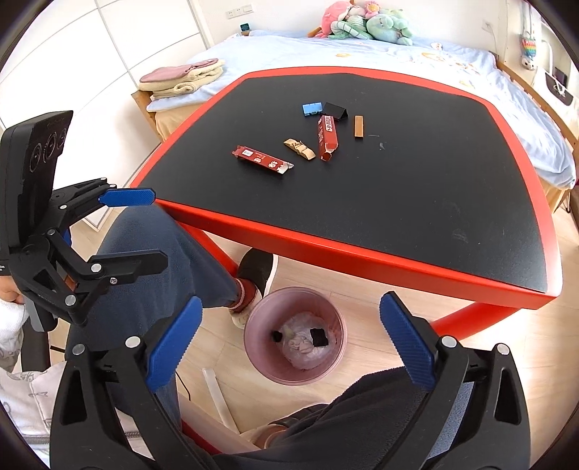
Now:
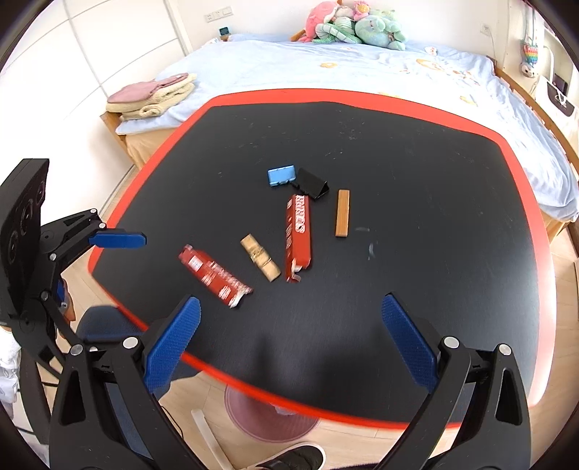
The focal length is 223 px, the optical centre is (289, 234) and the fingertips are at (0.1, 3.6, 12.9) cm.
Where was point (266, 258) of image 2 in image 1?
[304, 147]
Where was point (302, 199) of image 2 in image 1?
[329, 117]
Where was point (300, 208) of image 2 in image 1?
[328, 120]
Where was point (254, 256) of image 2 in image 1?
[295, 147]
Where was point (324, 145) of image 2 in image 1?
[343, 95]
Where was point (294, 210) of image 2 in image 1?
[323, 121]
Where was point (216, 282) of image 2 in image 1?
[265, 160]
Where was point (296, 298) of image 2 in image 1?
[328, 175]
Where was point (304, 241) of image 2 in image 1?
[332, 135]
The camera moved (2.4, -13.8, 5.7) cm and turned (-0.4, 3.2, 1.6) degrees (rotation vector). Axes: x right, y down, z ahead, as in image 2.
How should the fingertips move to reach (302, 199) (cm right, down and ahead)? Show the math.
Match in image 1: (329, 117)
Lens distortion: too large to triangulate
Depth by eye ≈ 23.7 cm
Right of the camera = (x - centre x) · depth / focal length = (302 - 289) · 23.7 / 223 = 1.4 cm
Down from the camera = (y - centre y) · depth / focal length = (199 - 234) · 23.7 / 223 = -3.7 cm
From the fingertips = (right, down, depth) - fingertips = (1.4, -3.7, 23.7) - (0.1, 3.6, 12.9) = (1.3, -7.3, 10.8) cm
Between the fingers? no
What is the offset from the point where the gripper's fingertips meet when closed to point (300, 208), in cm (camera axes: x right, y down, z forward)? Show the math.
Match in image 1: (328, 120)
Lens distortion: too large to triangulate
Depth by eye ≈ 23.1 cm
Right of the camera = (x - centre x) · depth / focal length = (300 - 289) · 23.1 / 223 = 1.1 cm
Down from the camera = (y - centre y) · depth / focal length = (208 - 234) · 23.1 / 223 = -2.7 cm
From the fingertips = (right, down, depth) - fingertips = (1.1, -2.7, 23.1) - (0.1, 3.6, 12.9) = (1.0, -6.3, 10.2) cm
Between the fingers? no
